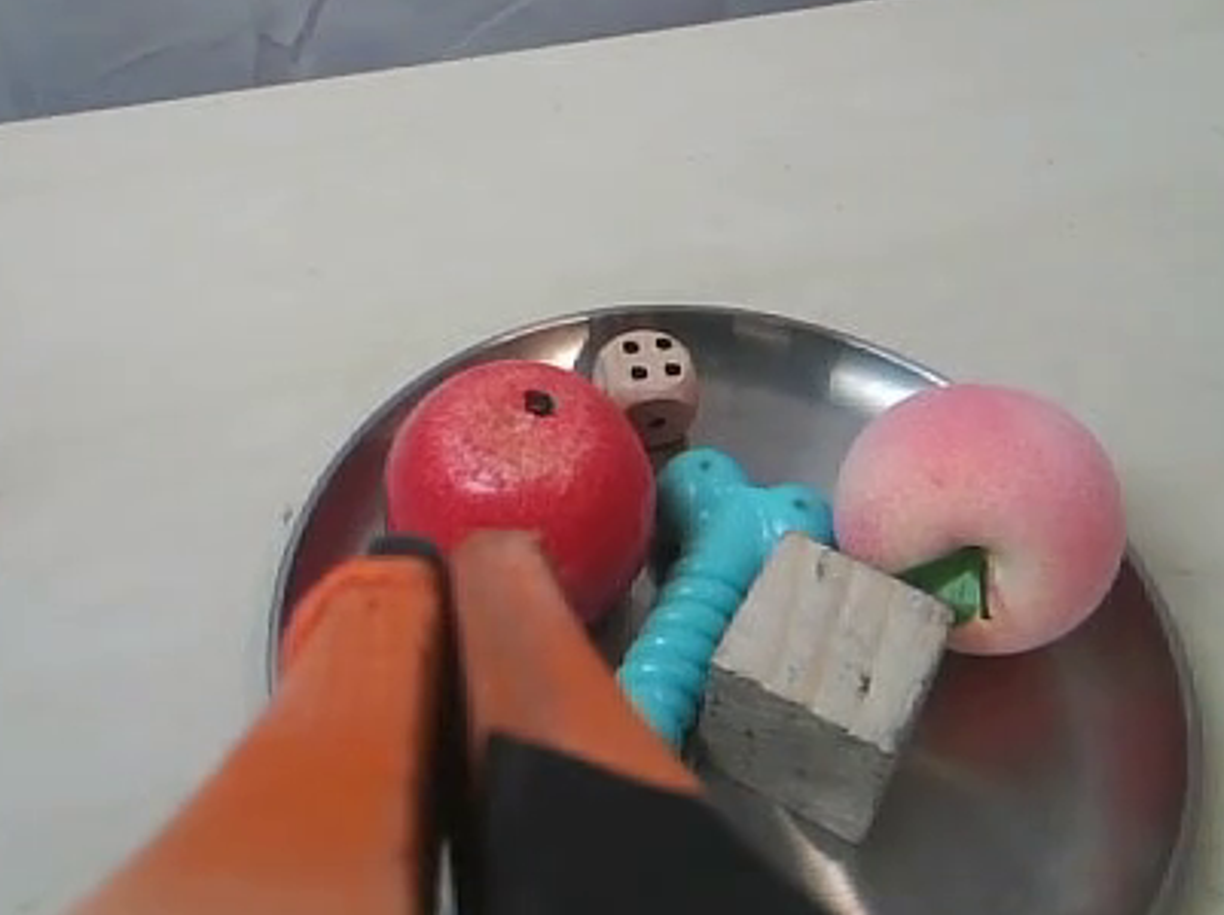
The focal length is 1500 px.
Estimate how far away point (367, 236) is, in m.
0.608
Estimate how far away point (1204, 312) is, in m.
0.573
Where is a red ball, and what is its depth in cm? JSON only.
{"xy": [514, 446], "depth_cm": 42.8}
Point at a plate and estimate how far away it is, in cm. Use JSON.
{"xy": [1014, 873], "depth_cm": 40.7}
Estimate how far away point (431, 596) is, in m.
0.102
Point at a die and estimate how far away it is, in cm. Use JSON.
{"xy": [642, 370], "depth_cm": 51.1}
